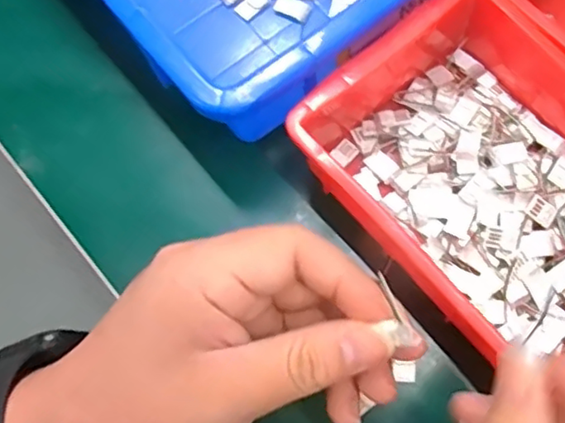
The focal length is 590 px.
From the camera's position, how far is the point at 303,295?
0.741ft

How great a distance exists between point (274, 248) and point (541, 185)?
0.169 meters

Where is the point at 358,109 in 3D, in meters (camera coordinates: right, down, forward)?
(0.043, -0.057, 0.326)

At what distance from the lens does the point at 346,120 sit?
0.327m

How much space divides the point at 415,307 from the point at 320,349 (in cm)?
12.2

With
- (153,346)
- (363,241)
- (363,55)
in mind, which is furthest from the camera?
(363,241)

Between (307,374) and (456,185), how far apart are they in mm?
150

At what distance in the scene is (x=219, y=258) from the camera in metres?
0.210

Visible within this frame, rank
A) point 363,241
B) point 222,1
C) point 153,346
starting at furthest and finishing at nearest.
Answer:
point 222,1
point 363,241
point 153,346

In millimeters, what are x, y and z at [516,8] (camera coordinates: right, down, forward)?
(123, -108, 296)

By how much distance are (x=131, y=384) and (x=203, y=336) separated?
0.026m

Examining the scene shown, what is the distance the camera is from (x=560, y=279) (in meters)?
0.285

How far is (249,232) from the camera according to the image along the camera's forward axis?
8.46 inches

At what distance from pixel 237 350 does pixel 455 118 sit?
0.606ft

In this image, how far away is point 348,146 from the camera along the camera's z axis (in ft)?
1.087

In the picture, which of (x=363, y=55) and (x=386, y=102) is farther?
(x=386, y=102)

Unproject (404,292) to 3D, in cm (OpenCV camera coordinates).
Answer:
(6.7, 4.4, 31.8)

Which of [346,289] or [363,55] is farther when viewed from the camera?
[363,55]

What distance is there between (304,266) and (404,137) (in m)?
0.142

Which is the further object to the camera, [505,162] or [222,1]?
[222,1]

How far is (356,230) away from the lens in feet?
1.050

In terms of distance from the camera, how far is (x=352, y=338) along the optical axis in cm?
20.7

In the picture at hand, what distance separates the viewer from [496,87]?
0.327m
